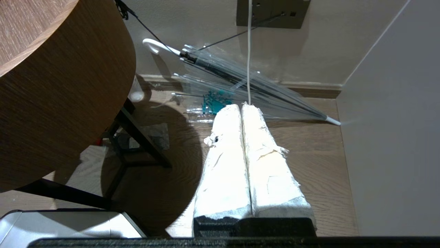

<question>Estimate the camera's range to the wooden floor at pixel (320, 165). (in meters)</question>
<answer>0.753 meters</answer>
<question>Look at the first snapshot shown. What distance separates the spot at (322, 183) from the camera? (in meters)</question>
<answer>0.728 meters</answer>
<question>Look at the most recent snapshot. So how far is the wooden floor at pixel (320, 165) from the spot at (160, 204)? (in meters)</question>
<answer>0.547 meters</answer>
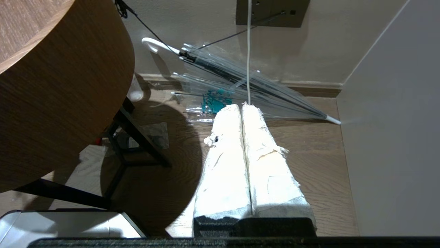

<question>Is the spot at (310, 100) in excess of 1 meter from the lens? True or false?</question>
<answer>False</answer>
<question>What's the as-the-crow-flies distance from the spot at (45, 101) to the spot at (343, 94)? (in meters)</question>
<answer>0.856 meters</answer>
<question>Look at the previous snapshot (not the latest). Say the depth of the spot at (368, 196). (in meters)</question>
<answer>0.625 meters</answer>
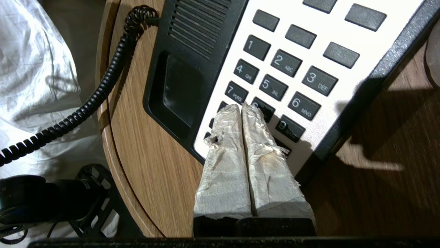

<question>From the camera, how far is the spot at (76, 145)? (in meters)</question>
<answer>0.535 meters</answer>
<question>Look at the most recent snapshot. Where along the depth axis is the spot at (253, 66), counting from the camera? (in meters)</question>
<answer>0.132 meters</answer>
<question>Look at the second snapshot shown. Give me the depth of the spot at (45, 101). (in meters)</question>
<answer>0.245 meters</answer>
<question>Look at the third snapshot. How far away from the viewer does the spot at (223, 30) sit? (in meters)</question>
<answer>0.139 meters</answer>
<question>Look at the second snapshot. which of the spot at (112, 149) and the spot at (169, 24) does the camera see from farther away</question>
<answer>The spot at (112, 149)</answer>
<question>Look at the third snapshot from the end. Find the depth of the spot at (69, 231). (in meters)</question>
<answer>0.444 meters</answer>
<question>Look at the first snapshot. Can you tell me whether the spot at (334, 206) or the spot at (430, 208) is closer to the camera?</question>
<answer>The spot at (430, 208)</answer>
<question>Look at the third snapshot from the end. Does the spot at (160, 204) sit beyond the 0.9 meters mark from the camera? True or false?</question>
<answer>False</answer>
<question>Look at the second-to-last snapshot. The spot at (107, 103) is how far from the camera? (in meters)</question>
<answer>0.333 meters</answer>
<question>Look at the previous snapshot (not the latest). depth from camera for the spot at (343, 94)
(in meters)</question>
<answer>0.797 meters</answer>
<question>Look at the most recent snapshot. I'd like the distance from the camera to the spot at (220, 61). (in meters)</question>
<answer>0.145 meters</answer>
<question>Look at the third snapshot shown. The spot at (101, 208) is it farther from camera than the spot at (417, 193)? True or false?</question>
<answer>True</answer>
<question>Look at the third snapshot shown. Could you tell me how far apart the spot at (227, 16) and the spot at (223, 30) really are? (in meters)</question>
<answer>0.008 meters</answer>
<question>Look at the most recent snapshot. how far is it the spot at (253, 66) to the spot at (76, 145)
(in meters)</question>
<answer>0.553 meters</answer>
